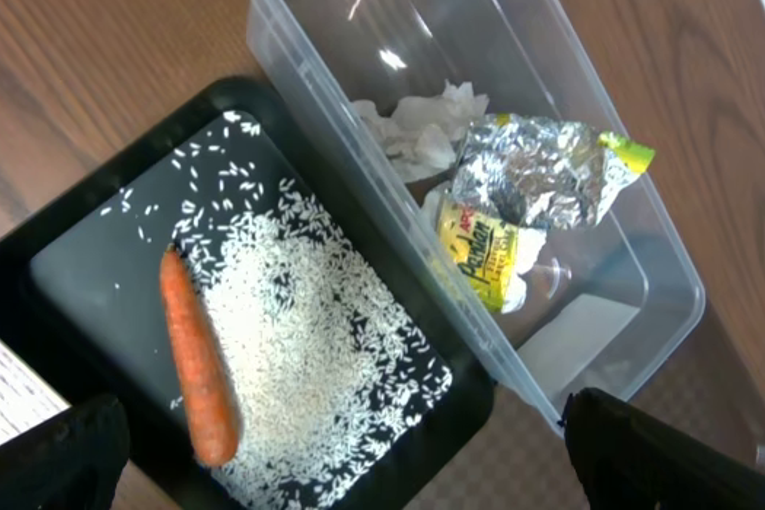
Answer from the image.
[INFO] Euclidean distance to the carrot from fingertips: 19.9 centimetres
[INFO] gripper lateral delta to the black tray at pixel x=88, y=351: left by 14.9 centimetres
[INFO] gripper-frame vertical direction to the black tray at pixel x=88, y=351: down
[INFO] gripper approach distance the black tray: 15.0 centimetres
